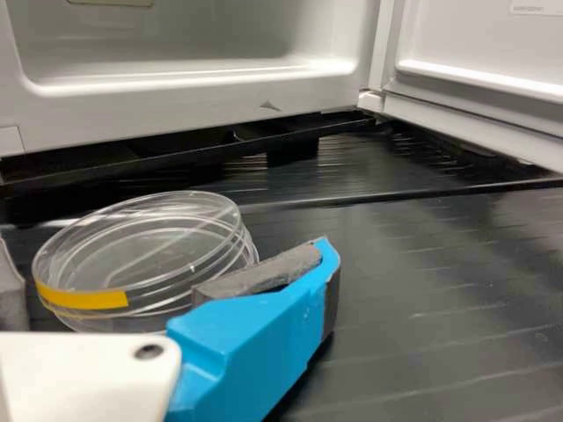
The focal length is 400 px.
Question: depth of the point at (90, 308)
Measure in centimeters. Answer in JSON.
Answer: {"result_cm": 14.8}

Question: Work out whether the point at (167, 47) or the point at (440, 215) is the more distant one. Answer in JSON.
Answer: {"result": "point at (167, 47)"}

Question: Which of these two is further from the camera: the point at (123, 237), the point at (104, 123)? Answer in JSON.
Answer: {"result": "point at (104, 123)"}

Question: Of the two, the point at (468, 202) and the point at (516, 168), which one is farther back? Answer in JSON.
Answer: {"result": "point at (516, 168)"}

